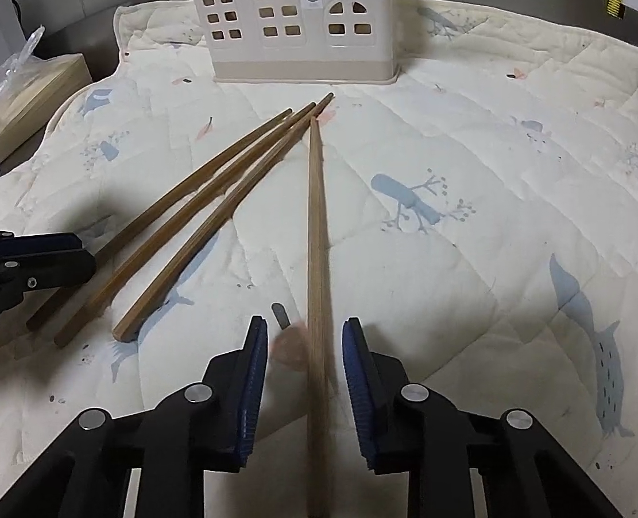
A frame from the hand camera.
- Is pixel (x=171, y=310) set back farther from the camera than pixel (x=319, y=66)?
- No
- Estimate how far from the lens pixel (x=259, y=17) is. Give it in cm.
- 25.7 cm
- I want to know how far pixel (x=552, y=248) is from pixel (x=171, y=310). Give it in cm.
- 19.0 cm
